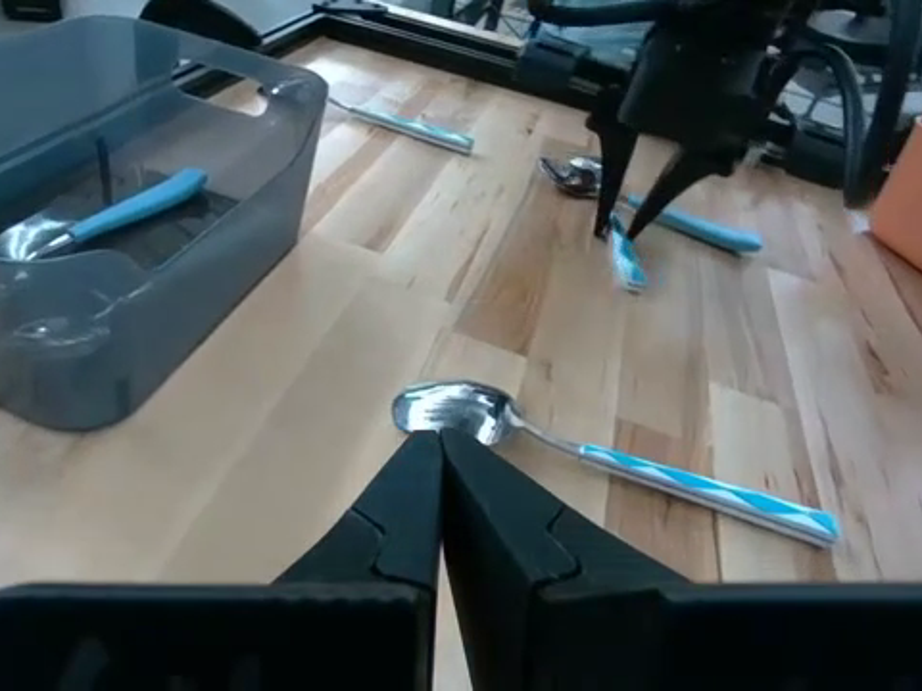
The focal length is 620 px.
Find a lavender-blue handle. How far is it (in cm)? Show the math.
Pixel: (807, 524)
Edge pixels: (581, 448), (838, 534)
Size in pixels = sqrt((838 - 581)^2 + (534 - 448)^2) = 271 px
Real size: about 10.0 cm
Depth = focal length * real size / size in pixels = 620 * 10.0 / 271 = 22.9 cm
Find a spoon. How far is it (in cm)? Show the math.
Pixel: (465, 405)
Edge pixels: (401, 395), (830, 514)
Size in pixels = sqrt((830 - 401)^2 + (514 - 395)^2) = 445 px
Real size: about 17.4 cm
Depth = focal length * real size / size in pixels = 620 * 17.4 / 445 = 24.2 cm
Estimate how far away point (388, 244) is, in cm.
35.2
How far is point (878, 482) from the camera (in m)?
0.271
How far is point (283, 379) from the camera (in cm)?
26.1
